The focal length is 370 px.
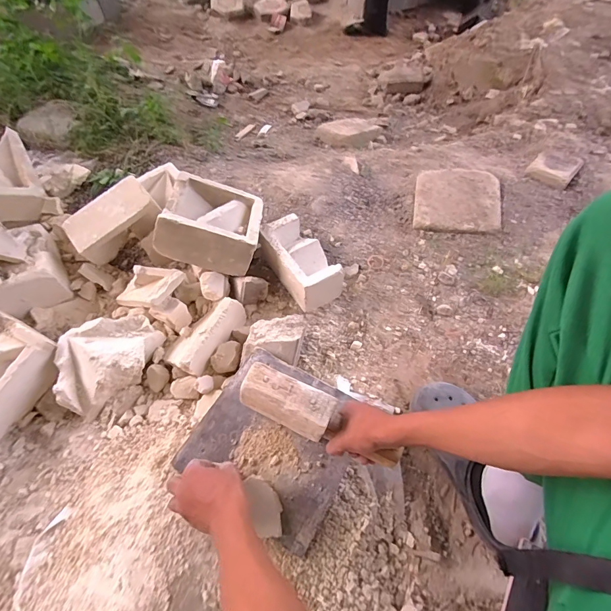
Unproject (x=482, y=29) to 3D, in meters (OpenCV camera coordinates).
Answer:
(0.721, -1.123, 1.512)

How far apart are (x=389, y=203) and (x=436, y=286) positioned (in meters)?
0.294

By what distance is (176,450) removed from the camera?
2.060ft

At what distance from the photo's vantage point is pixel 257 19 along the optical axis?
206.6cm

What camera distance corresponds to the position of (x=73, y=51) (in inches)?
51.15

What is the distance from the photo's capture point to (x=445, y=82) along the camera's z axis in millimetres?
1652

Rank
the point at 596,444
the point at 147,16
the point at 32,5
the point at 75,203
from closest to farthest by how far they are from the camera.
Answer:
1. the point at 596,444
2. the point at 75,203
3. the point at 32,5
4. the point at 147,16

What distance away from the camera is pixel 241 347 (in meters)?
0.743

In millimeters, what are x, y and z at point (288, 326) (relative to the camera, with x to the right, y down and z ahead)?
(-34, 41, 715)

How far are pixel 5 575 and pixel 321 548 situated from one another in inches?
19.04

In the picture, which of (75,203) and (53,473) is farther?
(75,203)

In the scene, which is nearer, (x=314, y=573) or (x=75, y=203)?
(x=314, y=573)

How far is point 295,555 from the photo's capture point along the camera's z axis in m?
0.524

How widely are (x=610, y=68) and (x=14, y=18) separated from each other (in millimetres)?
2060

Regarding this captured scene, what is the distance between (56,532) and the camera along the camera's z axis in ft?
1.909

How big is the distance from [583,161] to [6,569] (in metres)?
1.477

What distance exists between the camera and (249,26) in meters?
2.045

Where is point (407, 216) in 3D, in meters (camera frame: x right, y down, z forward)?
(0.258, -0.225, 0.945)

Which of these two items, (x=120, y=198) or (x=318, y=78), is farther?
(x=318, y=78)

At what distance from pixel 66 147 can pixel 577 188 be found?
4.726 ft

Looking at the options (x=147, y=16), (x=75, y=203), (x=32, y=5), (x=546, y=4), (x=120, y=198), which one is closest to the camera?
(x=120, y=198)

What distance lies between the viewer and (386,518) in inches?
23.15

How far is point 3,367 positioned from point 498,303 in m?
0.984
